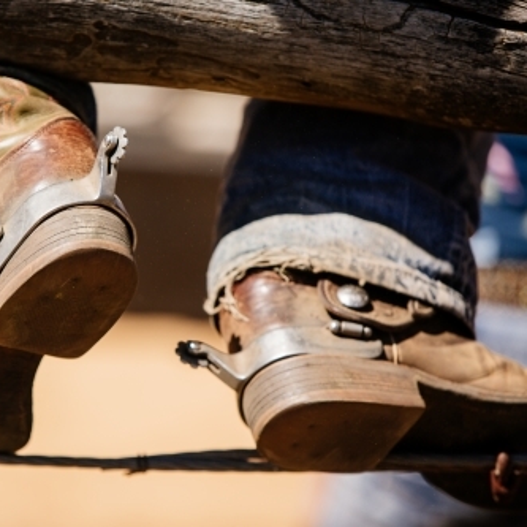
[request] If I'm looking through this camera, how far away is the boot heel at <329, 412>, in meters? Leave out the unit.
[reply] 0.805
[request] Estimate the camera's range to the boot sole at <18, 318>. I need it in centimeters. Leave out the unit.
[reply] 76.8
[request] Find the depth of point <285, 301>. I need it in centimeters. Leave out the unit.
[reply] 84.1
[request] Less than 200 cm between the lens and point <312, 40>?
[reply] Yes.
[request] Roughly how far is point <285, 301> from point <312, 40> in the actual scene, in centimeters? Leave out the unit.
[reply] 12.7
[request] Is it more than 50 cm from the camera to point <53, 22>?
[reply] Yes.
